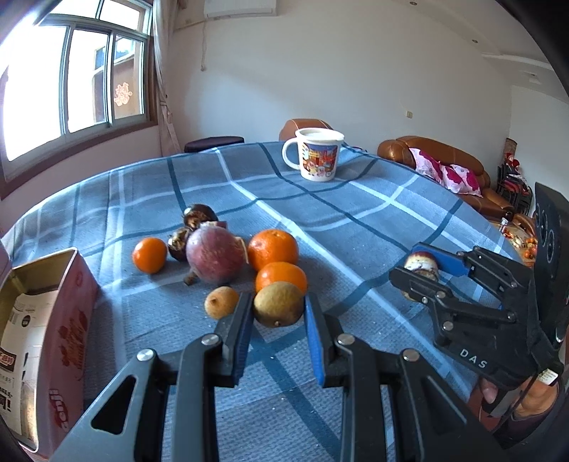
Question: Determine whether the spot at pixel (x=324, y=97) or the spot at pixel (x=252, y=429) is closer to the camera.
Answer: spot at pixel (x=252, y=429)

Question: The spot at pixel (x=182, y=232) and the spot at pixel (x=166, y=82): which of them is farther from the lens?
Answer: spot at pixel (x=166, y=82)

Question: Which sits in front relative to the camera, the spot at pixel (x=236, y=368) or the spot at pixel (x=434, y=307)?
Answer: spot at pixel (x=236, y=368)

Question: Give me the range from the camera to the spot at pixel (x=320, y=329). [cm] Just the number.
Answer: 8.4

